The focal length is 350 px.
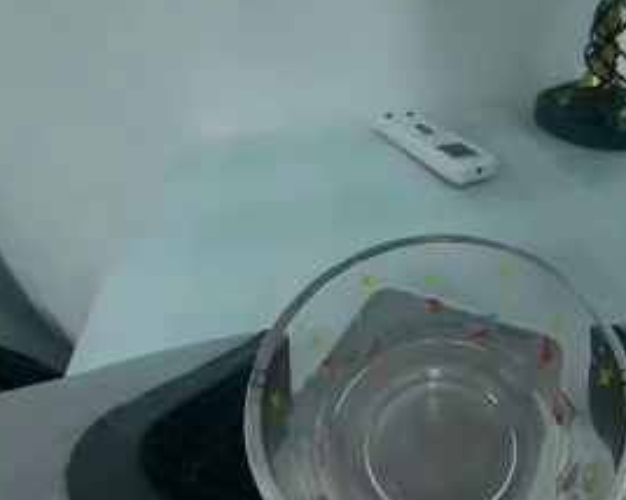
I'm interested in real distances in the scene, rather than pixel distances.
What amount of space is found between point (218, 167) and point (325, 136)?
0.105m

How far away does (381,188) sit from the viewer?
26.5 centimetres

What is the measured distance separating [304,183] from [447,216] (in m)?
0.118

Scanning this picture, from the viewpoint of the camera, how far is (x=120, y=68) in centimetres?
33.0

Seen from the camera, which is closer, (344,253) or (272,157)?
(344,253)

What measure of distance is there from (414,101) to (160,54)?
0.266 meters

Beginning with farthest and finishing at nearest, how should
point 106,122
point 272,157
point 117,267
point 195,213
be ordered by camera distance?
point 106,122 → point 272,157 → point 195,213 → point 117,267

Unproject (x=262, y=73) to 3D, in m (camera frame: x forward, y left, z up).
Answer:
(0.332, 0.057, 0.169)

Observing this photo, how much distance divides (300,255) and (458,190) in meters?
0.126

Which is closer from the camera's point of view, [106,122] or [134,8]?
[134,8]

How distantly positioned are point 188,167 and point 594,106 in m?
0.400

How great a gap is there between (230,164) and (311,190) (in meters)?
0.097

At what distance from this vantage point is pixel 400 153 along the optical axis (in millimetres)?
295

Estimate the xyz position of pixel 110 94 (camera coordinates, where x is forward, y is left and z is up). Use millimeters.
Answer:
(348, 219, 147)

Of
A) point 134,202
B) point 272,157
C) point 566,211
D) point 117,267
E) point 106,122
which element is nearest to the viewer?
point 566,211

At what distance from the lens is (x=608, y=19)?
0.201 metres

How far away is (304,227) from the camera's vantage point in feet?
0.819

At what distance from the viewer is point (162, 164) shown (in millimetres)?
402

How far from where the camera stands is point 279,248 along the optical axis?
241 mm

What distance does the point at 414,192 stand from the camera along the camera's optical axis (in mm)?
254

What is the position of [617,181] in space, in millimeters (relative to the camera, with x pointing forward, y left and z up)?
(217, -248, 47)

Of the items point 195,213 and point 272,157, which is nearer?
point 195,213

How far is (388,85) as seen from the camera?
335 mm
